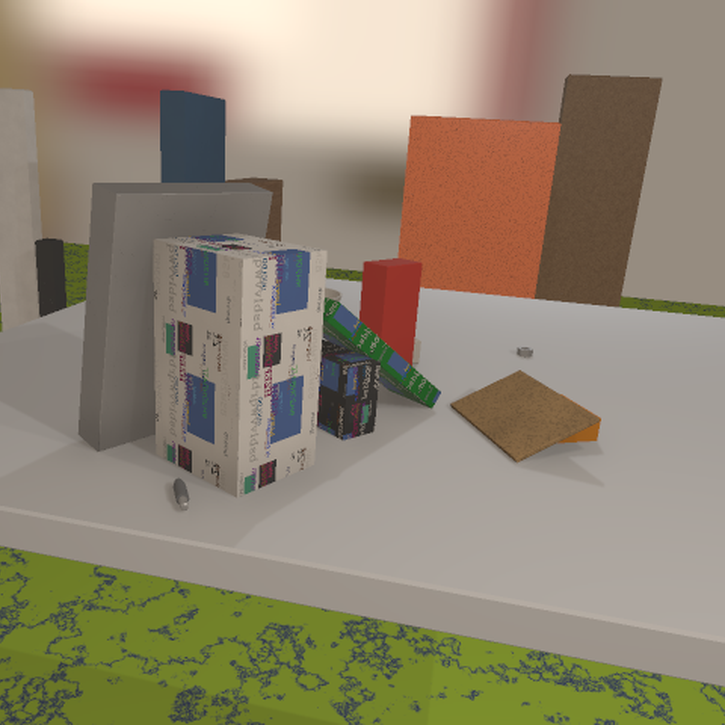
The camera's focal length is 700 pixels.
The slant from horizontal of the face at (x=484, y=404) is 25°.
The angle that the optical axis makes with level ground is 17°.
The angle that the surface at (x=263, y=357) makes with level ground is 90°.
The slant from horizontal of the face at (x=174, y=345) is 90°.
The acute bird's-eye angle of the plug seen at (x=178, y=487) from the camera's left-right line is 69°.
